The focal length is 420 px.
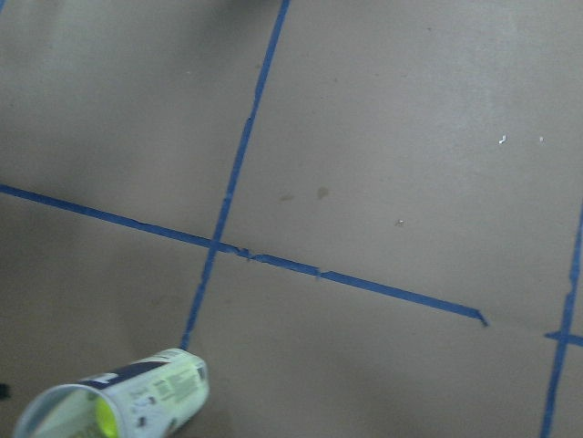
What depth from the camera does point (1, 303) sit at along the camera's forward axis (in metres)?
0.507

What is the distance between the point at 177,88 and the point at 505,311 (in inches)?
18.35

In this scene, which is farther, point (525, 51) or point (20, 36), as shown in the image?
point (20, 36)

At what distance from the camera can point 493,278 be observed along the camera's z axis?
1.504ft

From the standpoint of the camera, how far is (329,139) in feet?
1.655

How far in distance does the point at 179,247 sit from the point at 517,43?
471mm

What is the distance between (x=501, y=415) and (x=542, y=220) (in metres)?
0.212

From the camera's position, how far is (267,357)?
1.530ft

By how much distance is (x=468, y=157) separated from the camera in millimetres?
485

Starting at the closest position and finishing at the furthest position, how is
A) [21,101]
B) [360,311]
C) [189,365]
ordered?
[189,365], [360,311], [21,101]

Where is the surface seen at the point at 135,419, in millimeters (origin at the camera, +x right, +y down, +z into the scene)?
(-123, 158, 329)

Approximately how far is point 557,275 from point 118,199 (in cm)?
50.9

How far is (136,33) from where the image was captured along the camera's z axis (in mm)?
557

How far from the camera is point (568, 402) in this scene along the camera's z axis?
0.430m

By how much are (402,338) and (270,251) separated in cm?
17.4

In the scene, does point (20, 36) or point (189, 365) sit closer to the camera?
point (189, 365)

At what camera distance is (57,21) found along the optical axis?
57.2cm

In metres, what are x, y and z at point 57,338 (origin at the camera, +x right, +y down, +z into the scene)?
(-0.275, 0.142, 0.492)

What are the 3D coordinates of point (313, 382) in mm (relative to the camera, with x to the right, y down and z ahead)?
(23, 179, 457)

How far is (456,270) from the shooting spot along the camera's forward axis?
0.464 metres

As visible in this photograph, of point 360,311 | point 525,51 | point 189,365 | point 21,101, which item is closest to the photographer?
point 189,365

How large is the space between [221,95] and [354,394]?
1.260 feet
